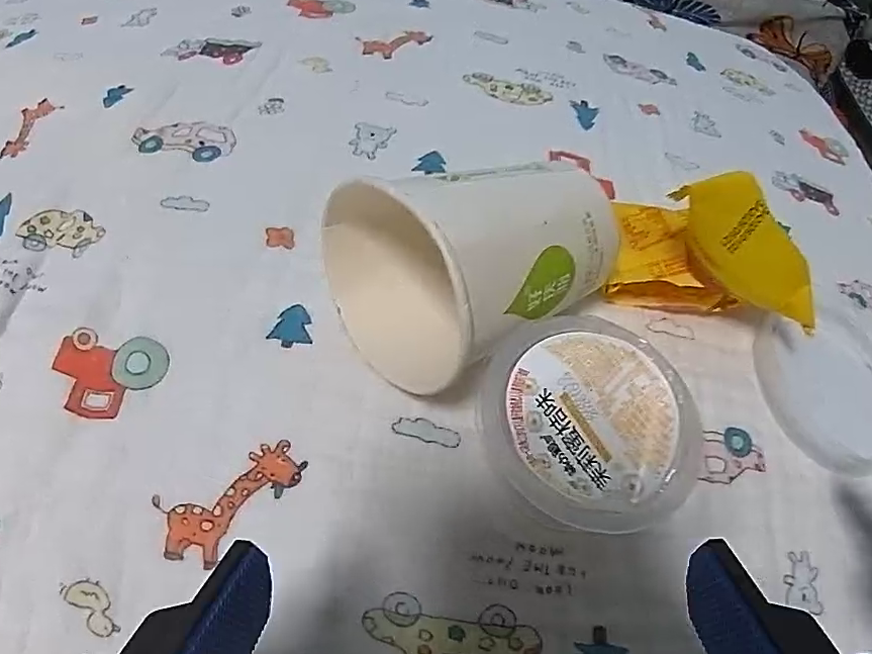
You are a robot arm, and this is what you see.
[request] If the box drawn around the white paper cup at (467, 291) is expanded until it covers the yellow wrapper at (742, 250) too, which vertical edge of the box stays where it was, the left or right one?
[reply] left
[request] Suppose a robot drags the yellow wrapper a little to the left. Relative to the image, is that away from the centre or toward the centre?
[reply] toward the centre
